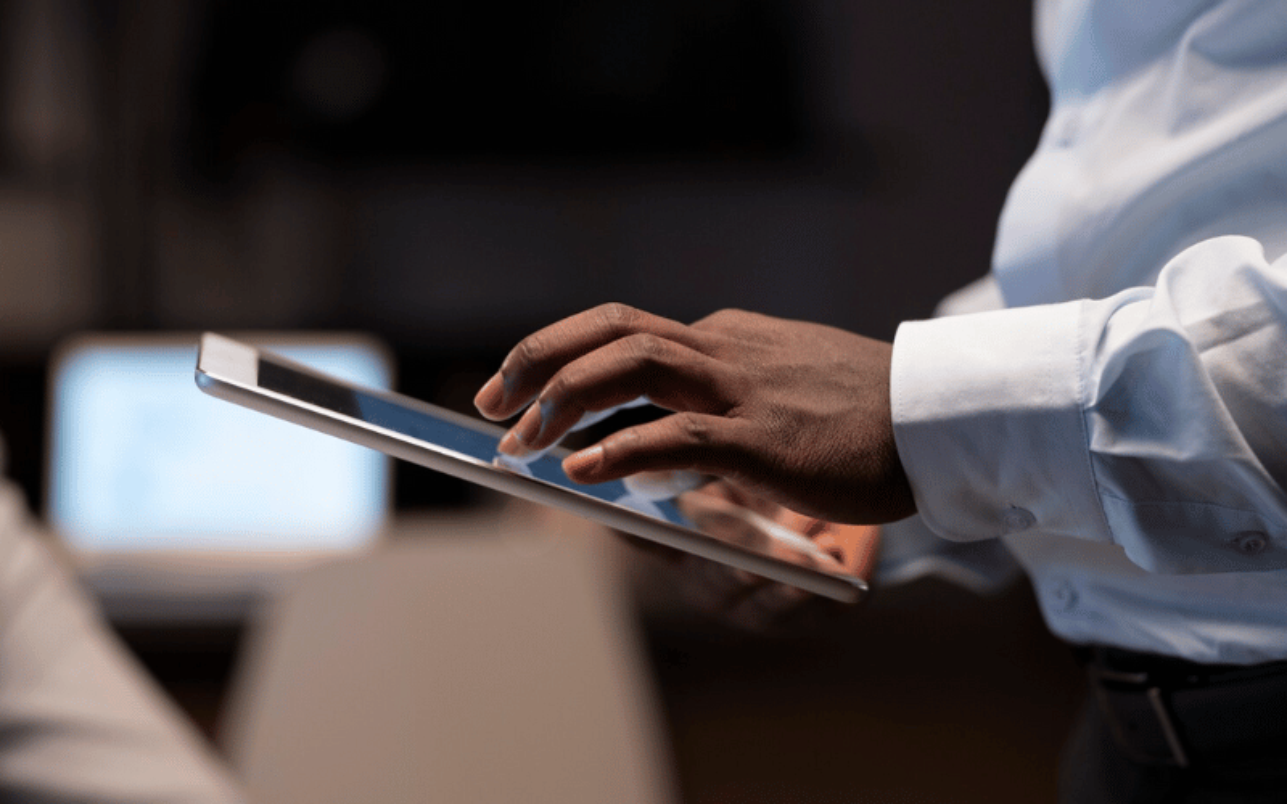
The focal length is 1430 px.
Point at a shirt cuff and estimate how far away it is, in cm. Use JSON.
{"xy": [996, 423], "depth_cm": 49.7}
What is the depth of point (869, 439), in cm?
48.2
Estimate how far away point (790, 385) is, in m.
0.479
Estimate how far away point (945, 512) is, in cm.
49.7
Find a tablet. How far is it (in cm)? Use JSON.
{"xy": [525, 483], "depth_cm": 47.9}
